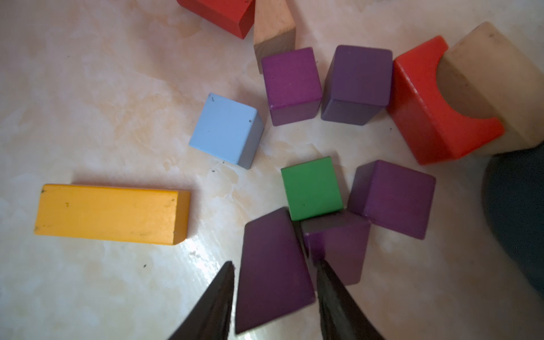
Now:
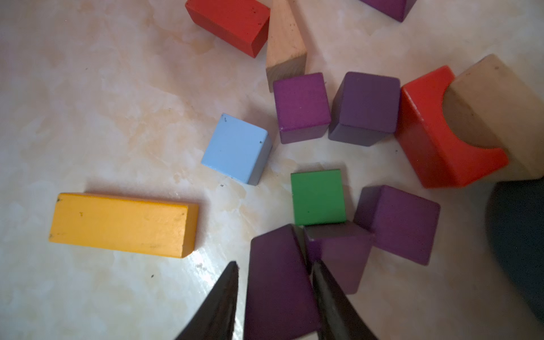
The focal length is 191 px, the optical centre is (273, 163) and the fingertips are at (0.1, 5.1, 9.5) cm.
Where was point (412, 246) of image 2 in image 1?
[408, 220]
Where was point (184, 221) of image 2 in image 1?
[174, 207]
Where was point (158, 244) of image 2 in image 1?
[149, 231]
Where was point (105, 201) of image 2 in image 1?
[92, 190]
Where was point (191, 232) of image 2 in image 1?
[183, 219]
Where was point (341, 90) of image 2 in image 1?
[333, 65]
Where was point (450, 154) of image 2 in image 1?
[445, 127]
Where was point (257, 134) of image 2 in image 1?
[246, 112]
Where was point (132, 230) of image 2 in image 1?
[121, 219]
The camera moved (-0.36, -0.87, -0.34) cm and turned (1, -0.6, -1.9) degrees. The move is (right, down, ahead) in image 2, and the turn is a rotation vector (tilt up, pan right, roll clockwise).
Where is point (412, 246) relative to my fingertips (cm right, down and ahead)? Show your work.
In image 1: (408, 220)
Lens distortion: small, but non-square pixels can throw off triangulation
Depth by eye ≈ 9.2 cm
Right of the camera ≈ 6.8 cm
Down from the camera ≈ 3.8 cm
From the fingertips = (right, down, depth) − fingertips = (6.8, 3.8, 9.2) − (0.1, 5.1, 9.5) = (6.7, -1.3, -0.3) cm
Would closing now pinch that exact spot? no
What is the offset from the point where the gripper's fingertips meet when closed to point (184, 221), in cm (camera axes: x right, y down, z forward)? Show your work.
In image 1: (174, 207)
Lens distortion: small
Corrected for the turn = (174, 207) rotated by (-1, 0.6, 1.9) degrees = (175, 207)
Parallax in y = 207 − 221 = -14 px
Pixels from centre = 207 − 163 = 44 px
Depth = (focal length × move down − pixels from centre × move ahead) / parallax = (191 × (-0.87) − 44 × (-0.34)) / (-14) = (-166.17 − (-14.96)) / (-14) = -151.21 / (-14) = 10.8 cm
Right of the camera ≈ -5.0 cm
Down from the camera ≈ 3.1 cm
From the fingertips = (right, down, depth) − fingertips = (-5.0, 3.1, 10.8) − (0.1, 5.1, 9.5) = (-5.1, -2.0, 1.3) cm
Would closing now pinch that exact spot? no
